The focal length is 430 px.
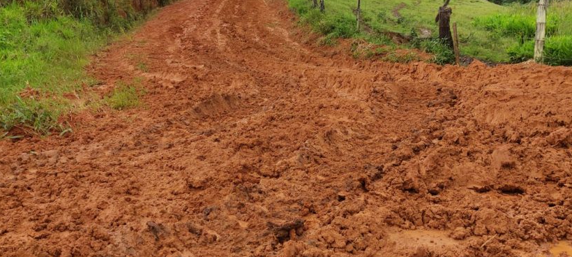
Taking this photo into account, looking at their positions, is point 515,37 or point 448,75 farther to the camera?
point 515,37

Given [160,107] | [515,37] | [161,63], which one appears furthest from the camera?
[515,37]

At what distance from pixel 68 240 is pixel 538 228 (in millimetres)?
3112

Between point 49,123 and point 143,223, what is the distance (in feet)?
8.91

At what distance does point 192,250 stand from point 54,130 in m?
3.11

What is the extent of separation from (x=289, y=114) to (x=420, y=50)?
4.69 m

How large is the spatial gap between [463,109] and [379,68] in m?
2.86

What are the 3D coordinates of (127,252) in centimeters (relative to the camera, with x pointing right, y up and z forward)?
(-102, -80, 278)

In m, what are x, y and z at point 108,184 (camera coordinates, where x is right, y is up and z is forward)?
(-1.53, -0.49, 3.73)

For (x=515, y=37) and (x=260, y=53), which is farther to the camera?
(x=515, y=37)

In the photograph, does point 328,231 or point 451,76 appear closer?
point 328,231

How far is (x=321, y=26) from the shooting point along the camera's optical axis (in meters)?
11.2

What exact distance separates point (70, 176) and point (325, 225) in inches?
93.8

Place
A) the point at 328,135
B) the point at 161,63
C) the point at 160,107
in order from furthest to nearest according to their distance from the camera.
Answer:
the point at 161,63, the point at 160,107, the point at 328,135

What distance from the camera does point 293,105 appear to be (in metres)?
5.75

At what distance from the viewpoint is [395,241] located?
2.78 meters

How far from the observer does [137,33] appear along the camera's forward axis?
12.0m

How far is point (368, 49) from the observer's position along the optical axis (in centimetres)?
890

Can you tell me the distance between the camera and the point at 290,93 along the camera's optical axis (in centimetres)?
638

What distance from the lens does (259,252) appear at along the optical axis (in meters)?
2.73

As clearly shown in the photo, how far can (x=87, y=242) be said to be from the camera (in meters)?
2.85

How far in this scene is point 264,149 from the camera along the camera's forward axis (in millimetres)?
4341

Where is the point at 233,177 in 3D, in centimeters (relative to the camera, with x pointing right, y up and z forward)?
(-46, -42, 375)
